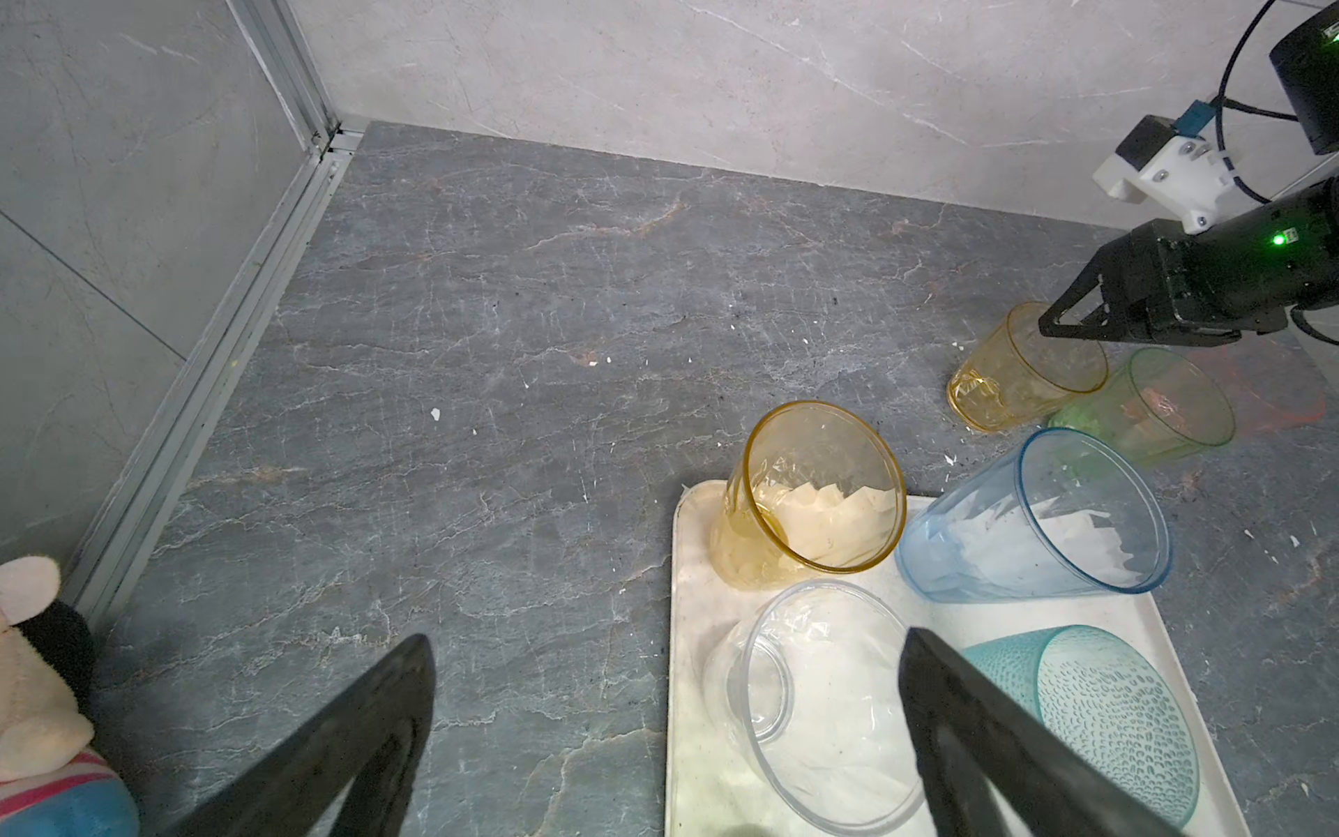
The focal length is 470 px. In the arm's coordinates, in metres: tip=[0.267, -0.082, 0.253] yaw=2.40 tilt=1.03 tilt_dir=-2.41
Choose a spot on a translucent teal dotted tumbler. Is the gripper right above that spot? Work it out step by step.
Translucent teal dotted tumbler: pixel (1071, 672)
Going straight down, the gripper lands at: (609, 696)
Gap right in the image ~ 0.219 m
Gap up in the image ~ 0.007 m
Image right, in the arm's axes = (cos(yaw), sin(yaw)) = (cos(2.40), sin(2.40)) = (-0.737, 0.675)
Image up, in the arm's axes = (-sin(yaw), cos(yaw)) = (-0.675, -0.737)
Move = gap right * image right + gap up * image up = 0.219 * (-0.737, 0.675) + 0.007 * (-0.675, -0.737) = (-0.166, 0.143) m
New position = tip + move = (0.267, -0.082) + (-0.166, 0.143) = (0.101, 0.061) m
Length of the move = sqrt((-0.166)**2 + 0.143**2) = 0.219 m
Lined up (within 0.02 m)? 0.219 >= 0.02, so no
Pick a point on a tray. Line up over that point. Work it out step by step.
Tray: pixel (722, 800)
Going straight down, the gripper lands at: (609, 696)
Gap right in the image ~ 0.070 m
Gap up in the image ~ -0.050 m
Image right, in the arm's axes = (cos(yaw), sin(yaw)) = (cos(2.40), sin(2.40)) = (-0.737, 0.675)
Image up, in the arm's axes = (-sin(yaw), cos(yaw)) = (-0.675, -0.737)
Move = gap right * image right + gap up * image up = 0.070 * (-0.737, 0.675) + (-0.050) * (-0.675, -0.737) = (-0.018, 0.084) m
New position = tip + move = (0.267, -0.082) + (-0.018, 0.084) = (0.249, 0.002) m
Length of the move = sqrt((-0.018)**2 + 0.084**2) = 0.086 m
Lined up before moving (within 0.02 m)? 0.086 >= 0.02, so no
